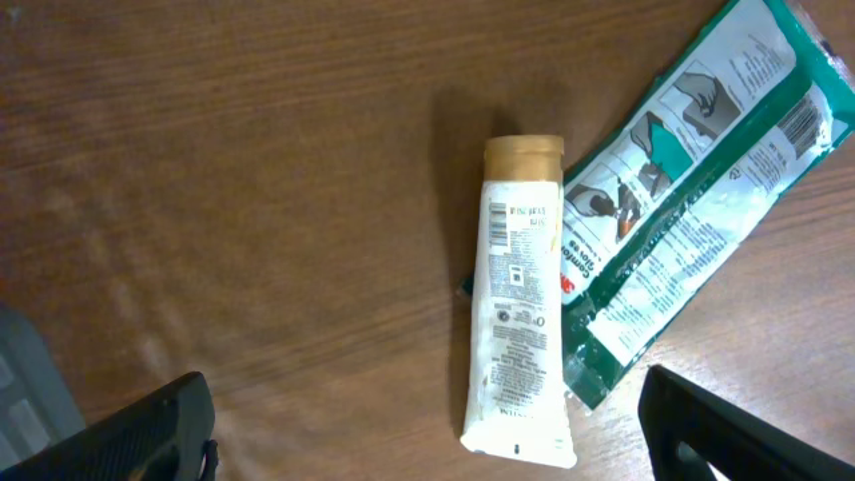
<question>How much reach is still needed along the approach axis to get level with the small crinkly green packet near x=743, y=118?</question>
<answer>Approx. 24.0 cm</answer>
<question>How much reach is still needed along the approach axis to get level with the barcode near x=799, y=124?</question>
<answer>Approx. 24.5 cm</answer>
<question>in gripper frame, up/down to the barcode near x=799, y=124?</question>
<answer>Up 1.2 cm</answer>
<question>Which way should I jog the tool to line it up with the barcode near x=799, y=124, left or right?</question>
<answer>Right</answer>
<question>What horizontal-and-vertical displacement aligns the gripper with the small crinkly green packet?</question>
<answer>Right 22.2 cm / up 1.7 cm</answer>
